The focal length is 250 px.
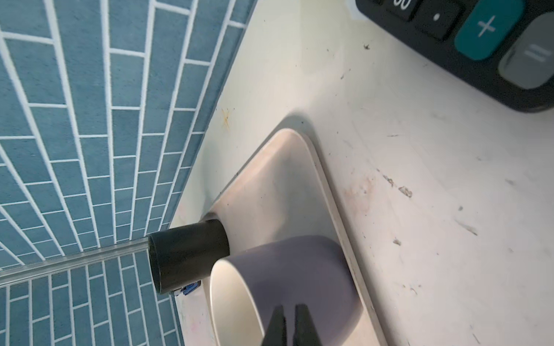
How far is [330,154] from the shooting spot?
200mm

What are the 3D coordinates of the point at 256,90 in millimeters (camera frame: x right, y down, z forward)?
(-23, -87, 284)

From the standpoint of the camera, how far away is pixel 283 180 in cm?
25.0

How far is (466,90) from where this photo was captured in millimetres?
121

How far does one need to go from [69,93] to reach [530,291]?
452mm

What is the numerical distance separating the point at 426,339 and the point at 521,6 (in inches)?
6.54

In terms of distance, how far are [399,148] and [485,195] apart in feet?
0.16

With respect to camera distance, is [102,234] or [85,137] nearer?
[85,137]

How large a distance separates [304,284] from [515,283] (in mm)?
107

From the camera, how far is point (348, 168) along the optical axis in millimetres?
186

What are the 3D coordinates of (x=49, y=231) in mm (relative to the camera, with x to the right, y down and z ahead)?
(-528, 128, 600)

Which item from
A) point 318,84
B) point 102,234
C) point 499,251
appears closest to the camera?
point 499,251

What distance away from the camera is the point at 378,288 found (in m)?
0.17

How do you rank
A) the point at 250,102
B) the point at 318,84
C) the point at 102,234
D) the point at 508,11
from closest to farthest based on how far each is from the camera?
the point at 508,11, the point at 318,84, the point at 250,102, the point at 102,234

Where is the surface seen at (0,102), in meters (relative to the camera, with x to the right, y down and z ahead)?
(-0.316, -0.076, 0.300)

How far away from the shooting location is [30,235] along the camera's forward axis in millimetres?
577

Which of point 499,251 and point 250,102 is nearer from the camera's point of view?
point 499,251

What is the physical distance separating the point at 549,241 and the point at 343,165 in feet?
0.38

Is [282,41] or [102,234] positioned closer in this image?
[282,41]

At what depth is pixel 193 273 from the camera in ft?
1.17

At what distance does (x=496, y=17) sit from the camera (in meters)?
0.10

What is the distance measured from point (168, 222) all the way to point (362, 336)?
0.77 metres

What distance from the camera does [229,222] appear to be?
0.37m
